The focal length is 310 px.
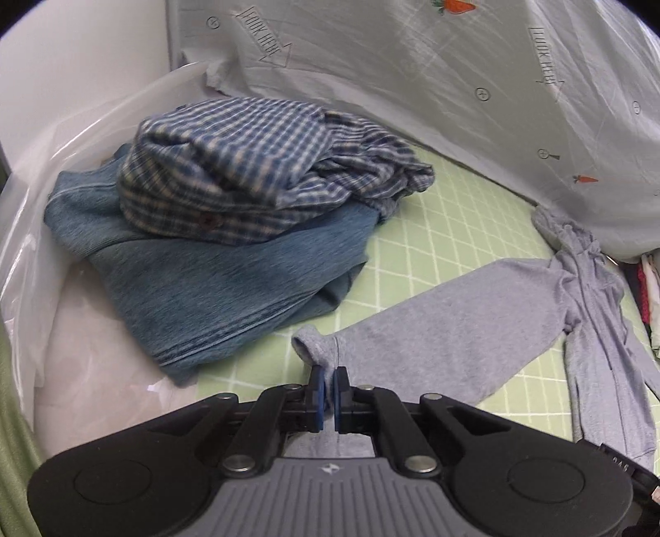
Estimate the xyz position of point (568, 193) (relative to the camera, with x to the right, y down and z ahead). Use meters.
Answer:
(0.567, -0.254, 0.532)

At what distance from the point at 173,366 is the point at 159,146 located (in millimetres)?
139

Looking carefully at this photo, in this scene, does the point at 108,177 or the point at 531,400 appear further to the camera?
the point at 531,400

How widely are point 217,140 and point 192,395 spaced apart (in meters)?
0.17

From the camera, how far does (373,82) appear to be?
448 mm

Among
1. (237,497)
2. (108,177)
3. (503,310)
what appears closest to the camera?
(237,497)

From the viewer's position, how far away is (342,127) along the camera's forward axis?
0.936ft

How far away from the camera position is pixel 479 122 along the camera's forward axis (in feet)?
1.54

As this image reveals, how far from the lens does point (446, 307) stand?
0.31 meters

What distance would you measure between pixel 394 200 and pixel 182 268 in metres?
0.26

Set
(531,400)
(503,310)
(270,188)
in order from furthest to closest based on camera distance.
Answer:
(503,310), (531,400), (270,188)

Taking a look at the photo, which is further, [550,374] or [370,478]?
[550,374]

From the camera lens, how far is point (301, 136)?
0.774ft

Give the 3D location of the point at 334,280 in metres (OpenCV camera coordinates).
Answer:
(0.004, -0.017, 0.262)

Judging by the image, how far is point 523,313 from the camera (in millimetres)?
353

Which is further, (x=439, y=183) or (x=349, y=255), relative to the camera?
(x=439, y=183)

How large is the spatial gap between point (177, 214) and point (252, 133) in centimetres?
9.3

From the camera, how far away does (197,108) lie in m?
0.20

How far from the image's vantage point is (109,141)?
255mm

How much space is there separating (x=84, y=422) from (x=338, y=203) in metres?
0.27

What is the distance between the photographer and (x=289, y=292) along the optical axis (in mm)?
220

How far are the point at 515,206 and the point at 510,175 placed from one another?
3.09 inches

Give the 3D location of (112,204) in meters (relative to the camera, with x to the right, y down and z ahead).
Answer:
(-0.173, -0.076, 0.192)
